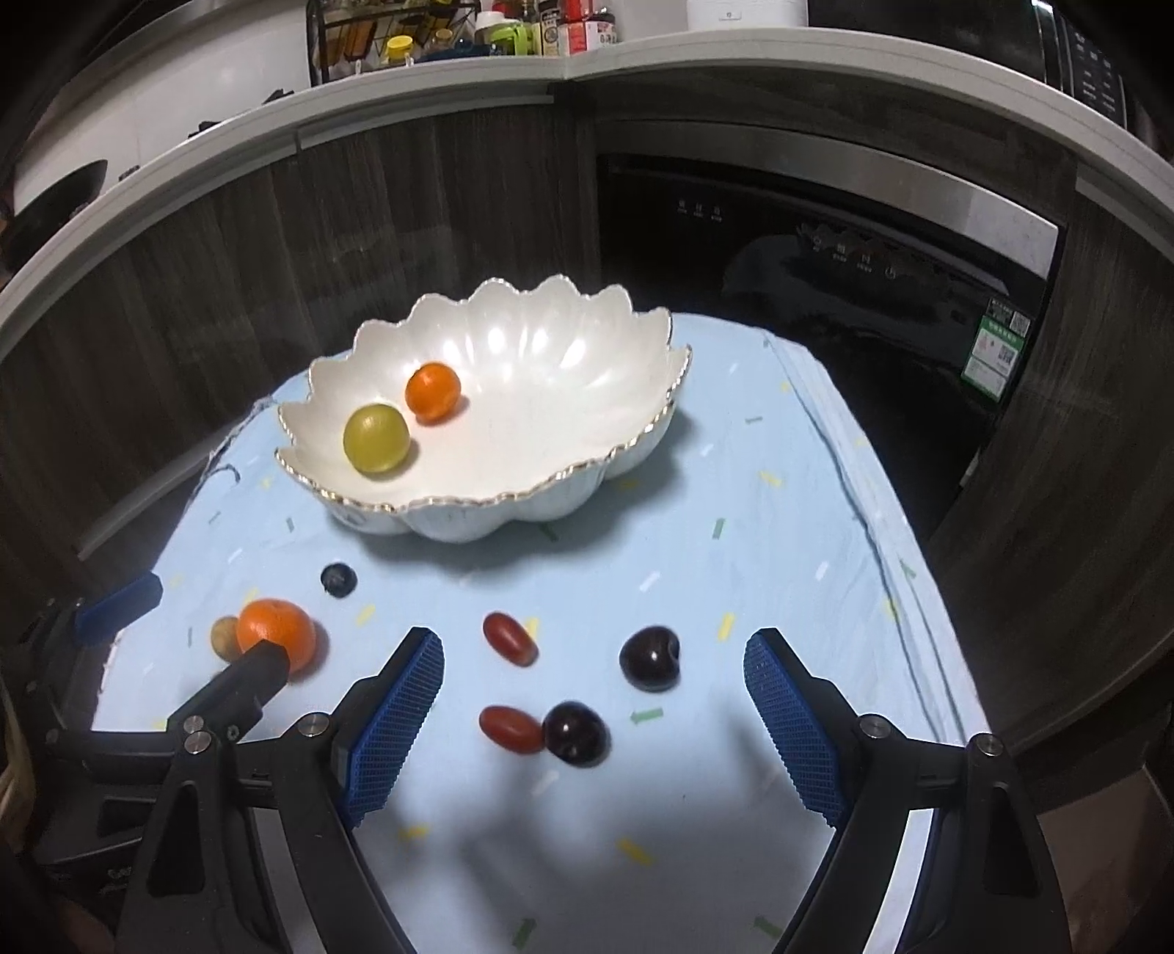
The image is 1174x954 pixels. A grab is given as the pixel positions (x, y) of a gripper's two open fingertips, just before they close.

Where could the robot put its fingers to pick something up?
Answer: [[597, 659], [703, 668]]

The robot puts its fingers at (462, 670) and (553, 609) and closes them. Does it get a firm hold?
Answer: Yes

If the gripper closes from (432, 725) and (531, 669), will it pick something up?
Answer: No

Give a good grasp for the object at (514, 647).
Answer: [[479, 666], [540, 617]]

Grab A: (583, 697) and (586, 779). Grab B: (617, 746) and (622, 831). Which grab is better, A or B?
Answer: A

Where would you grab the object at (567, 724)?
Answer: [[561, 681], [572, 801]]

